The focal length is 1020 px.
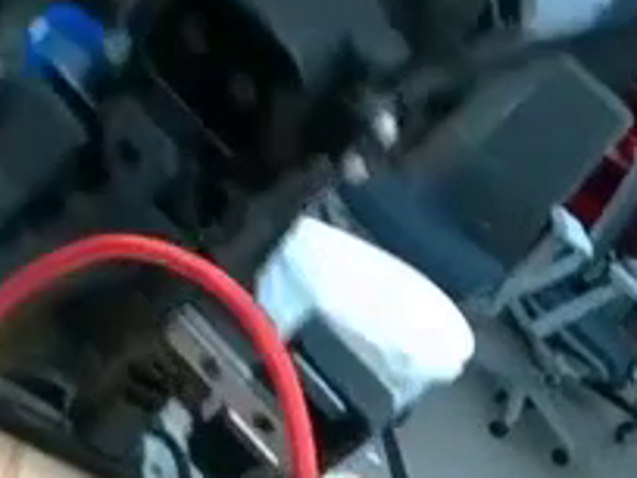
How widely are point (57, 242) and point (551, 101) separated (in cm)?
301.0

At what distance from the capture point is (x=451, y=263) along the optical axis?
2844mm

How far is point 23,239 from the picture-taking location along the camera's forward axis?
0.222 m

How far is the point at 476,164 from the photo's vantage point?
3161 millimetres

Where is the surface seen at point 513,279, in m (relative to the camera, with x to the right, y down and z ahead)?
(0.581, 0.131, 3.155)

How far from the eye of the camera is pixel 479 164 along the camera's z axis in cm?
315.7

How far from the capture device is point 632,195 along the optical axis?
3763mm

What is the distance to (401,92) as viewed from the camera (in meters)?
0.253

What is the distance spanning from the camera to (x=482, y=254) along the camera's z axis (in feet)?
10.098

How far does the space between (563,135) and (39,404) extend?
103.20 inches

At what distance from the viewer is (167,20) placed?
24.5 cm

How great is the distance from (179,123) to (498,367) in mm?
3863

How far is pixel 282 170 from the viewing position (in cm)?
25.4

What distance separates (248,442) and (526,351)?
3946 mm

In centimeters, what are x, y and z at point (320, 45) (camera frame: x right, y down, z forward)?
(-0.1, -4.2, 22.9)

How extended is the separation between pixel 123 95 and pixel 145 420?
1.465 ft

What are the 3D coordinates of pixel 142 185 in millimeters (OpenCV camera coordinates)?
(-42, -12, 238)
